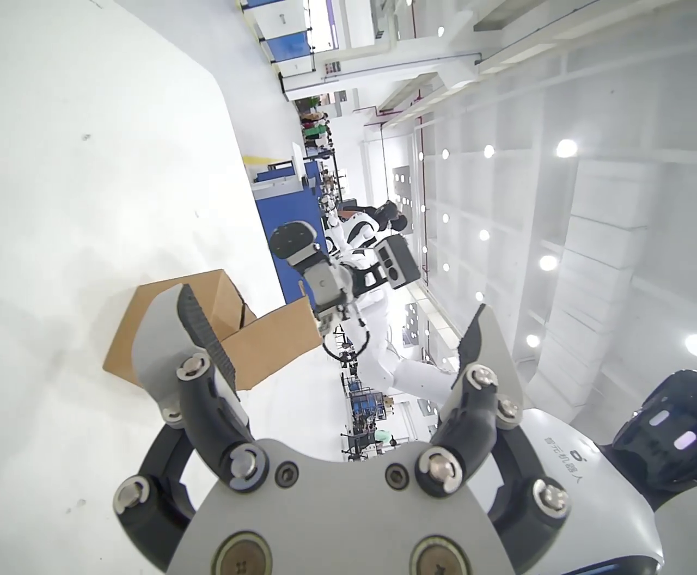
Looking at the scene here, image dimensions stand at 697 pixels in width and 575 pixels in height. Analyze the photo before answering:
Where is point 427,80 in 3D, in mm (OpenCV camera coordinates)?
(2258, -5482, 6414)

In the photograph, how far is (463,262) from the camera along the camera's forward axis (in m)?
6.739

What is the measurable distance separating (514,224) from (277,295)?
6.021 m

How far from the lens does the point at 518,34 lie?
4.182 m

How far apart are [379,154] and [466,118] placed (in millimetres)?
2257

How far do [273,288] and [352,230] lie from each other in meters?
1.989

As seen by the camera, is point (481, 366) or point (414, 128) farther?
point (414, 128)

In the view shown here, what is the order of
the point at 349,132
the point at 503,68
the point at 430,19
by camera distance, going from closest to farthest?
the point at 503,68 → the point at 430,19 → the point at 349,132

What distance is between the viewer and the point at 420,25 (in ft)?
18.137

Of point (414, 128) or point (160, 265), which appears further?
point (414, 128)

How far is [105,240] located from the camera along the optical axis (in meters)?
0.201

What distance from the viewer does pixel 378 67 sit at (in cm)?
526.7

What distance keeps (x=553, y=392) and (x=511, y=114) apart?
5.584 meters

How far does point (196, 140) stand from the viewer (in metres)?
0.382

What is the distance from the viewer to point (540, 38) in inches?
140.70

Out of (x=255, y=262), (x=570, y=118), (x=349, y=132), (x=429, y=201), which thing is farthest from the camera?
(x=429, y=201)

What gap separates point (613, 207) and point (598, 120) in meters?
1.312

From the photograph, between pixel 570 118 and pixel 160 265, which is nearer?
pixel 160 265

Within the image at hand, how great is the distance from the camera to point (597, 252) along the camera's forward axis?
12.701 ft

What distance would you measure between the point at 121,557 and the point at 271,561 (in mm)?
218

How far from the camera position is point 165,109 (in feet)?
1.017

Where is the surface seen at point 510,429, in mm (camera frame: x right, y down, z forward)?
(51, 40, 75)

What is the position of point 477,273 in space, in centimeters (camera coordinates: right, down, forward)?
(345.3, -51.9, 644.7)
